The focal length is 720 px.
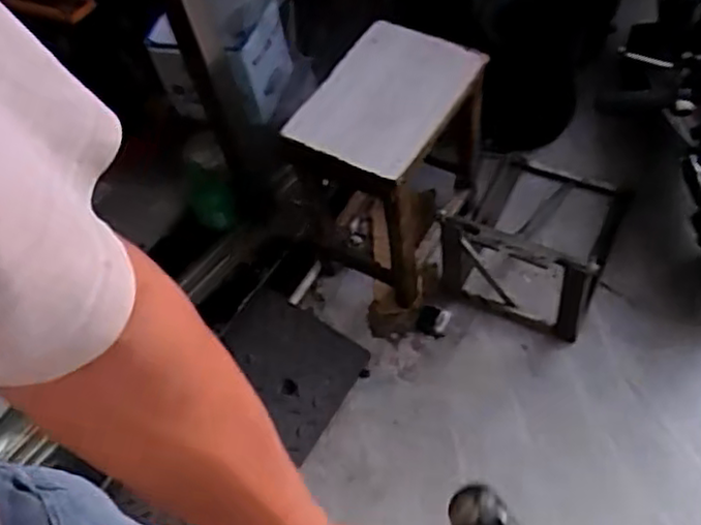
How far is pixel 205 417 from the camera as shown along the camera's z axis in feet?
1.191

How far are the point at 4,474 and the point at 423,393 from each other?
0.945 metres

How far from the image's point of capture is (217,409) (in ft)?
1.215

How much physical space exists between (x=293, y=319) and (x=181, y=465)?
42.31 inches

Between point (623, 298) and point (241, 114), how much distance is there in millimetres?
850

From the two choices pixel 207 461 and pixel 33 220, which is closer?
pixel 33 220

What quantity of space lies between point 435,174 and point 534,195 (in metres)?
0.220

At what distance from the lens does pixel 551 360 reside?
1.354 meters

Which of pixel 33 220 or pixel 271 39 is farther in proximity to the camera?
pixel 271 39

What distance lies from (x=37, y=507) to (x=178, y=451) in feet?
0.551

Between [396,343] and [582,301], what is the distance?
1.197 feet

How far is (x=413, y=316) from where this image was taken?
1435mm

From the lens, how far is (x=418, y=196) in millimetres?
1576

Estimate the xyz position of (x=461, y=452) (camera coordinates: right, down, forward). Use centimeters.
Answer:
(19.5, 33.3, 127.1)

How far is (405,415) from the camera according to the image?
1310 mm

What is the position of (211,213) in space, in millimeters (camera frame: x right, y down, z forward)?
(-291, -103, 1513)

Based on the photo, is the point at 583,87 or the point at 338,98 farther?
the point at 583,87

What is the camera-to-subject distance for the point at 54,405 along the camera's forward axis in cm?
35.0

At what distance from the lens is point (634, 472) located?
1188 millimetres

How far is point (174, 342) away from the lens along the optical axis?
0.347 m

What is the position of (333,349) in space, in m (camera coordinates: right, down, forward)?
(-0.033, 0.171, 1.419)

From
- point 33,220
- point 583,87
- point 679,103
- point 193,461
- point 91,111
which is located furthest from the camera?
point 583,87

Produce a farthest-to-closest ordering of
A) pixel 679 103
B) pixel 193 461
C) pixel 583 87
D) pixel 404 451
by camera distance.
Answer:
1. pixel 583 87
2. pixel 404 451
3. pixel 679 103
4. pixel 193 461
